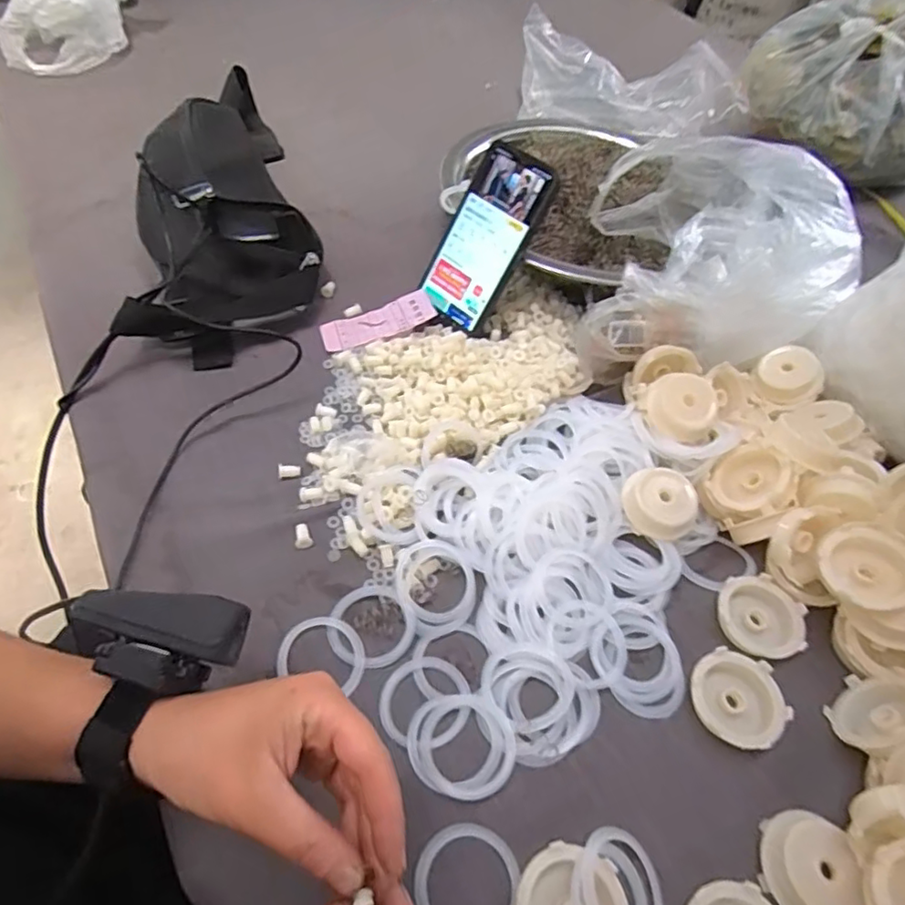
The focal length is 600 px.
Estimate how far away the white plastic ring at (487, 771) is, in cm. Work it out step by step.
Edge pixels: (408, 747), (516, 747)
True size ≈ 6.1 cm
Size in pixels = 516 − 408 = 108 px
Distance = focal length × true size ÷ size in pixels = 600 × 6.1 ÷ 108 = 33.9 cm
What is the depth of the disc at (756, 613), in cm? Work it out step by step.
Edge pixels: (716, 612), (807, 613)
True size ≈ 6.0 cm
Size in pixels = √((807 − 716)² + (613 − 612)²) = 91 px
Distance = focal length × true size ÷ size in pixels = 600 × 6.0 ÷ 91 = 39.6 cm
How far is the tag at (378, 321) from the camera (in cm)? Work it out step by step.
Edge pixels: (322, 343), (432, 303)
True size ≈ 10.6 cm
Size in pixels = √((432 − 322)² + (343 − 303)²) = 117 px
Distance = focal length × true size ÷ size in pixels = 600 × 10.6 ÷ 117 = 54.4 cm
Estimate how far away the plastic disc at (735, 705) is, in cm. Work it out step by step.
Edge pixels: (740, 653), (741, 750)
True size ≈ 5.9 cm
Size in pixels = √((741 − 740)² + (750 − 653)²) = 97 px
Distance = focal length × true size ÷ size in pixels = 600 × 5.9 ÷ 97 = 36.5 cm
